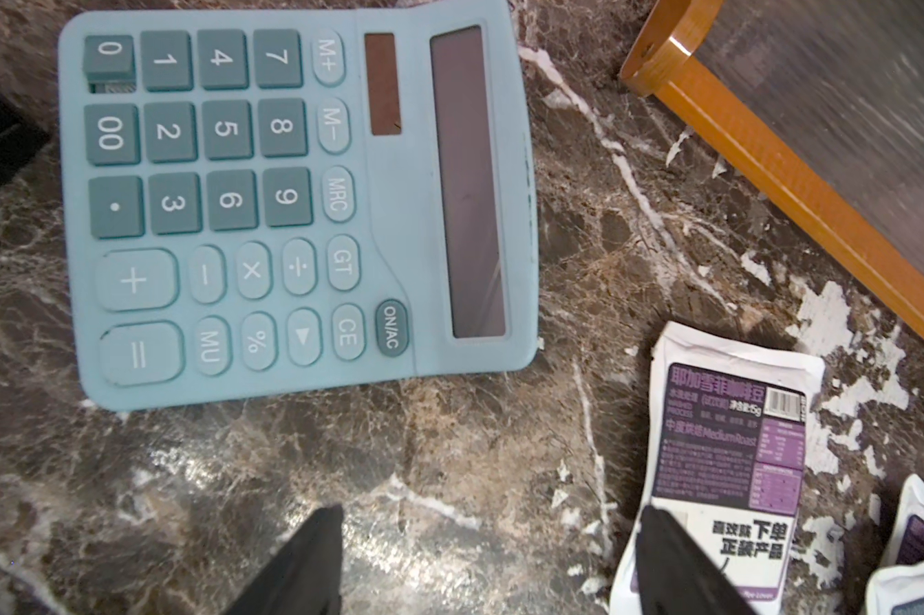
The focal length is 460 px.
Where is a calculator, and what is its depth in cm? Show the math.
Pixel: (289, 197)
Edge pixels: (65, 214), (534, 187)
Span in the image = √((534 − 65)² + (214 − 187)²) = 470 px
Physical span ≈ 14.3 cm
Distance = focal length × physical span / span in the image = 460 × 14.3 / 470 = 14.0 cm
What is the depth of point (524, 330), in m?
0.148
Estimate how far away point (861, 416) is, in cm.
24.5
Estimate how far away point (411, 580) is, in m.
0.178
